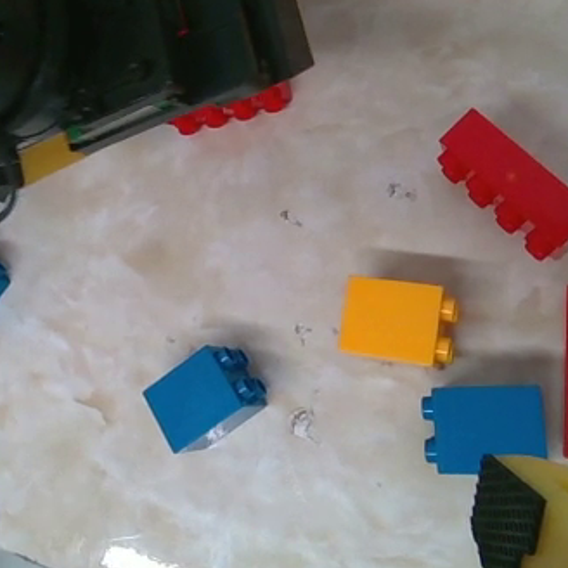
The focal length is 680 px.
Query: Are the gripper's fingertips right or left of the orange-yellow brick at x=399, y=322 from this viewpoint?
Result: Left.
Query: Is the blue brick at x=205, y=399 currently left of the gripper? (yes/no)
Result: Yes.
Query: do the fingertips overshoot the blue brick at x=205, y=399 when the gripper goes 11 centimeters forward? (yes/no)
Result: No.
